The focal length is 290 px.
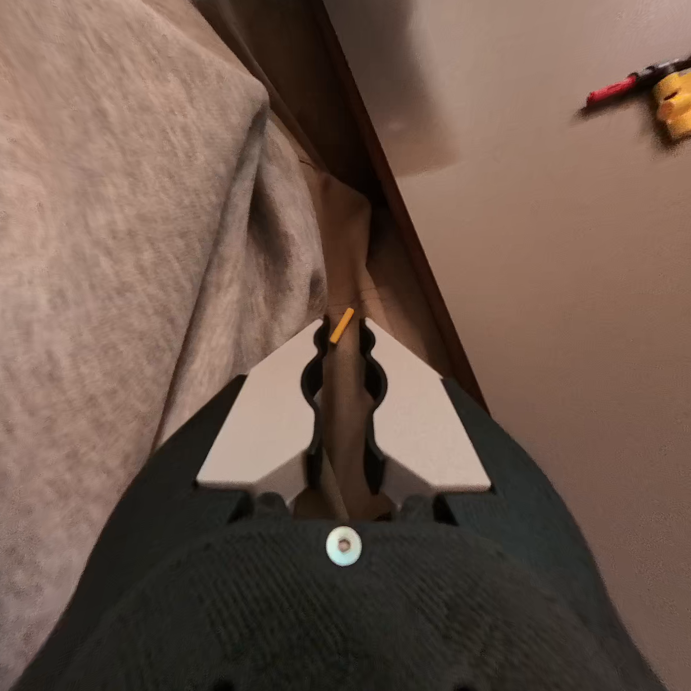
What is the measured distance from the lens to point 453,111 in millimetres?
135

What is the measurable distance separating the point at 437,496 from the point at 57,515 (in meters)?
0.091

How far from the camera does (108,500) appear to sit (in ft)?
0.252

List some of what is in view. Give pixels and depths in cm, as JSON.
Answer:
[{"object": "small yellow axle", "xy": [342, 325], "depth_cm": 14.8}]

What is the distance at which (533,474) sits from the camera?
2.58 inches

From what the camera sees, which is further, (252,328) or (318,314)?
(318,314)

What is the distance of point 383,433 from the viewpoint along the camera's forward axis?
0.075 m

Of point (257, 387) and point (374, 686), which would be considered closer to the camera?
point (374, 686)

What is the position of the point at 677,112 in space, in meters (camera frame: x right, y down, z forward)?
(0.134, -0.095, 0.117)

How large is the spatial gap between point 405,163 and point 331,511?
0.176 metres

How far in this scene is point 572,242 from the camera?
0.128 metres

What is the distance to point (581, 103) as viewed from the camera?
128 mm

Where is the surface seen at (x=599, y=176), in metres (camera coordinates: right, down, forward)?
(0.111, -0.074, 0.127)

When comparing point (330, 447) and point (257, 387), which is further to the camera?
point (330, 447)

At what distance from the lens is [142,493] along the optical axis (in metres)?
0.061

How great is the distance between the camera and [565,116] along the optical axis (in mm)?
129

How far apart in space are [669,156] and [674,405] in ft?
0.346

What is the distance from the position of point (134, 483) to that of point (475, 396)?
129mm
